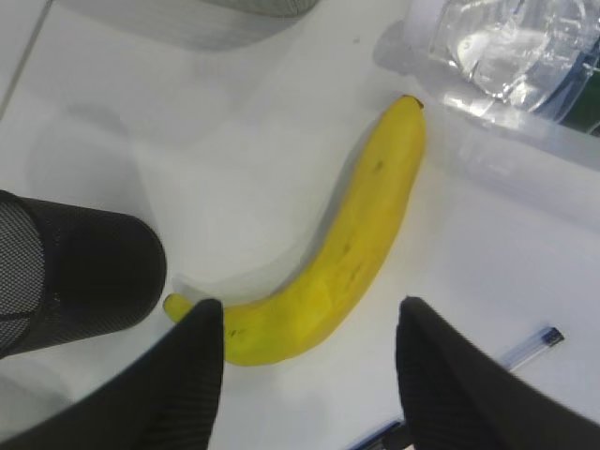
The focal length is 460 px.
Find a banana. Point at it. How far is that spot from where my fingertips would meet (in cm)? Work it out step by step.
Where the fingertips would meet: pixel (309, 331), depth ≈ 12.0 cm
Banana: pixel (361, 244), depth ≈ 24.1 cm
Forward = object depth - fingertip depth = 24.1 - 12.0 = 12.1 cm
Right of the fingertips ≈ 2.9 cm
Down from the fingertips ≈ -1.4 cm
Distance = sqrt(forward^2 + right^2 + down^2) = sqrt(12.1^2 + 2.9^2 + (-1.4)^2) = 12.5 cm
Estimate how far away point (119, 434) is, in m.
0.064
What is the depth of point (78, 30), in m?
0.346
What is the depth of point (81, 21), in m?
0.347
